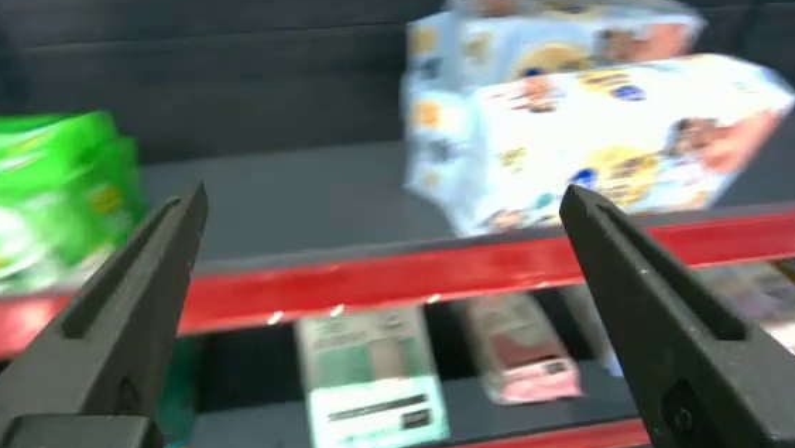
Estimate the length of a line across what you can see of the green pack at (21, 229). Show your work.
Real span ~ 12.3 cm
Edges: (18, 116), (24, 291)
Span in pixels = sqrt((24 - 18)**2 + (291 - 116)**2) = 175 px
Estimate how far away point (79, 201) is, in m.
0.283
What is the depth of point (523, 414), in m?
0.646
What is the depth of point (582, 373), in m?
0.677
